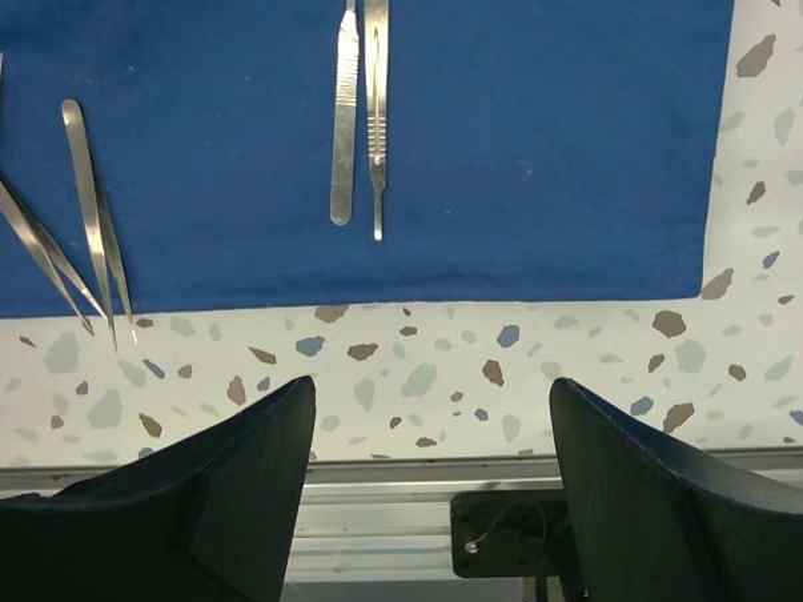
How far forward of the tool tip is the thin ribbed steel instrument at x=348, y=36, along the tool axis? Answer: About 18.7cm along the axis.
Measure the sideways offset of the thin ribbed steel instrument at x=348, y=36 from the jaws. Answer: I'd say 4.2cm left.
